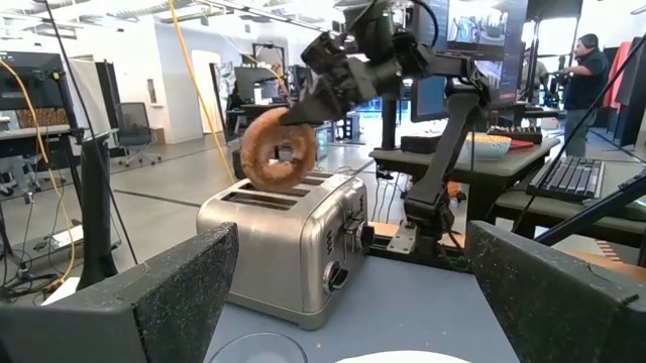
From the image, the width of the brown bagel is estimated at 4 in.
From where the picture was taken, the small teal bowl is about 39 in away.
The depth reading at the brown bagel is 19 in.
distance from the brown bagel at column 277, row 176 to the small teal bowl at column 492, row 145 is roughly 31 in
